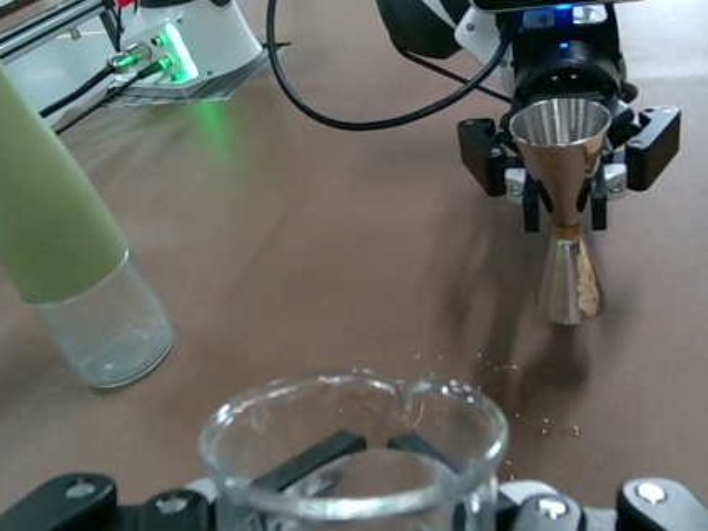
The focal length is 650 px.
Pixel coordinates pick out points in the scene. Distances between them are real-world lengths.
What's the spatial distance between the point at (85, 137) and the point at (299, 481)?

around 84.6 centimeters

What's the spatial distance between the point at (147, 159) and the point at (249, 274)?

around 30.3 centimeters

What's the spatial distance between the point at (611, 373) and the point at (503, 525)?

around 29.7 centimeters

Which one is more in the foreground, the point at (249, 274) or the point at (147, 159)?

the point at (249, 274)

